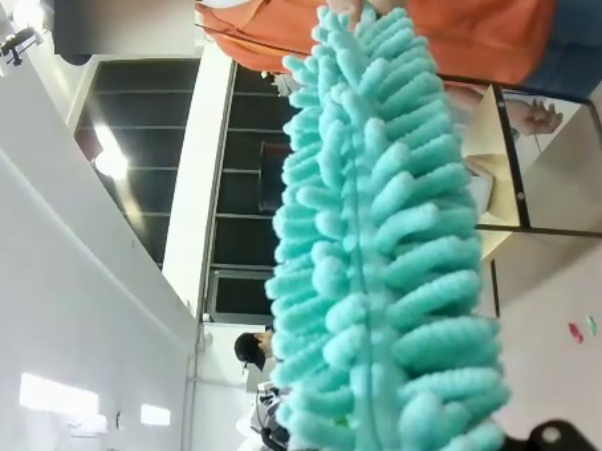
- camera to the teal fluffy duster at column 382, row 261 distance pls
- From the lens, the teal fluffy duster at column 382, row 261 is about 0.114 m away.
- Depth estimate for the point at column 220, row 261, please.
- The distance between the lens and the point at column 220, row 261 is 6.266 m.
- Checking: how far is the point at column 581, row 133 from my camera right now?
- The point at column 581, row 133 has a depth from the camera of 0.593 m.
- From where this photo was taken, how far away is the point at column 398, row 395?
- The camera's distance to the point at column 398, row 395 comes out to 0.095 m.
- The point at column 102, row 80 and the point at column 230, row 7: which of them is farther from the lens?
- For the point at column 102, row 80 versus the point at column 230, row 7, the deeper object is the point at column 102, row 80.
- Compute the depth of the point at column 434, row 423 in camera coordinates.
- The point at column 434, row 423 sits 0.088 m from the camera.
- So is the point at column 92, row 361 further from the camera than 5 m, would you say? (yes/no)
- no
